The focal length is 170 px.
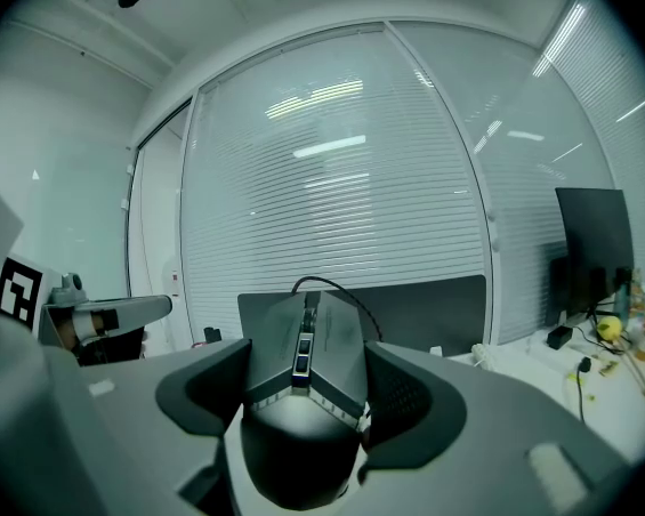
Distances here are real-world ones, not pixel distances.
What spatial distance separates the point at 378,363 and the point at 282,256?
502 millimetres

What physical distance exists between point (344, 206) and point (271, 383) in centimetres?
49.6

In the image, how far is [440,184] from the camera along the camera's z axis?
0.44 metres

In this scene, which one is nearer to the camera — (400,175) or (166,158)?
(400,175)

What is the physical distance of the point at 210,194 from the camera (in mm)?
637

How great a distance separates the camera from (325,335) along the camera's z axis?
3.98 inches

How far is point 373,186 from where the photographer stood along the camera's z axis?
48.8cm

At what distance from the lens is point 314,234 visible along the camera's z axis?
529 mm

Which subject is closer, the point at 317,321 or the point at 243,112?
the point at 317,321

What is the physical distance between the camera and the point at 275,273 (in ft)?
1.83

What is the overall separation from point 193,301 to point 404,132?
107.5 centimetres

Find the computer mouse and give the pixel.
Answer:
[299,429]

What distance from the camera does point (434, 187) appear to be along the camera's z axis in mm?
448

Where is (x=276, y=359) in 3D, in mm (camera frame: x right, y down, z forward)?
(-24, 56, 85)

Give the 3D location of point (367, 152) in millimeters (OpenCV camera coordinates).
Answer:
(144, -333, 491)

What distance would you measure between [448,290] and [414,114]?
22.50 inches

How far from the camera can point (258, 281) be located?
22.59 inches

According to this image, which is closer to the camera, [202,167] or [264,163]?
[264,163]
